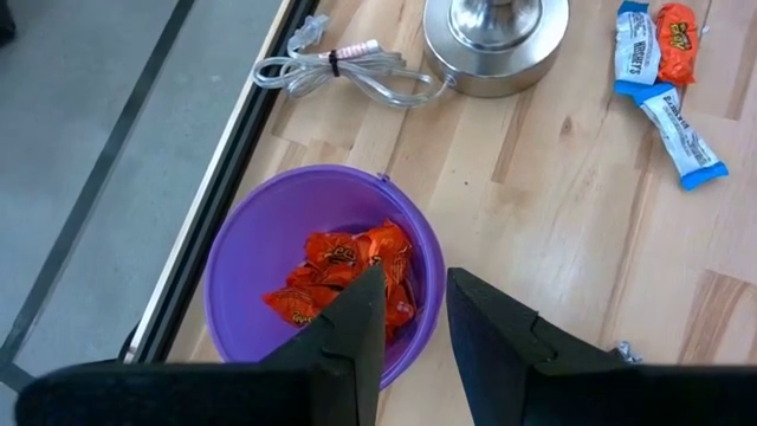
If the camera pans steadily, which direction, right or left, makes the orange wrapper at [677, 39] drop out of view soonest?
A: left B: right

A

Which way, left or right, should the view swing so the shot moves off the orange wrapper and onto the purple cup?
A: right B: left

B

